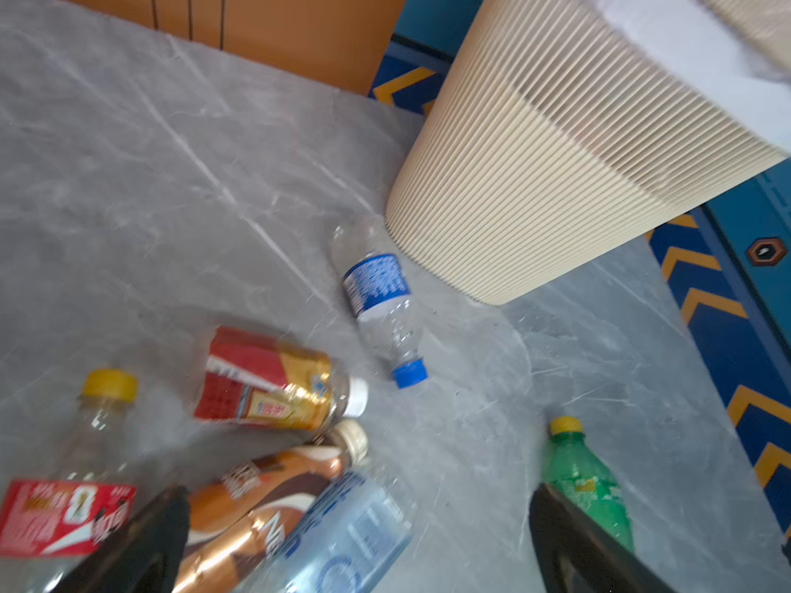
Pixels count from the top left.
<question>Reading the image from its left edge, does the green bottle at column 579, row 475 come later than the yellow cap at column 111, row 383?
[1] yes
[2] no</question>
<answer>1</answer>
<question>In a per-half count of items, which half's total, left or right, does the green bottle at column 579, row 475 not add to?
[1] left
[2] right</question>
<answer>1</answer>
<question>To come at the yellow cap at column 111, row 383 from its side facing away from the gripper, should you approach it from its right or left, in the camera's view?
[1] right
[2] left</question>
<answer>2</answer>
<question>Looking from the bottom of the picture upward, is the yellow cap at column 111, row 383 seen earlier than the wahaha bottle at column 248, row 510?
[1] no
[2] yes</question>
<answer>1</answer>
<question>If a depth cutoff kept only the closer of the yellow cap at column 111, row 383 and the green bottle at column 579, row 475, would the yellow cap at column 111, row 383 be cut out?
[1] yes
[2] no</question>
<answer>2</answer>
<question>Say someone nudges the wahaha bottle at column 248, row 510 straight toward the middle of the picture. Would it slide right or left?
[1] right
[2] left</question>
<answer>1</answer>
